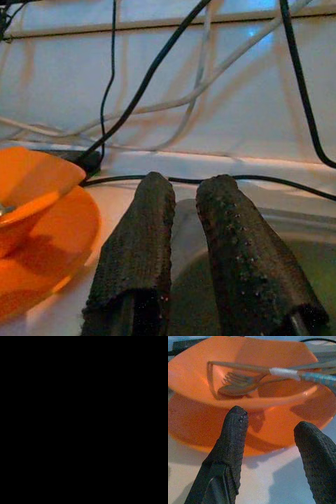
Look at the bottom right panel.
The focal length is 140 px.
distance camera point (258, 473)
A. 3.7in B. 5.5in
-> B
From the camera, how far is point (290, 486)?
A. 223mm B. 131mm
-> B
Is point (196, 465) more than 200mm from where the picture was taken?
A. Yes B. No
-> B
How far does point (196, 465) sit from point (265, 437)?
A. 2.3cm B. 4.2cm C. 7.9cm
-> C
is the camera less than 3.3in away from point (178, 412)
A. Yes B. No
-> B
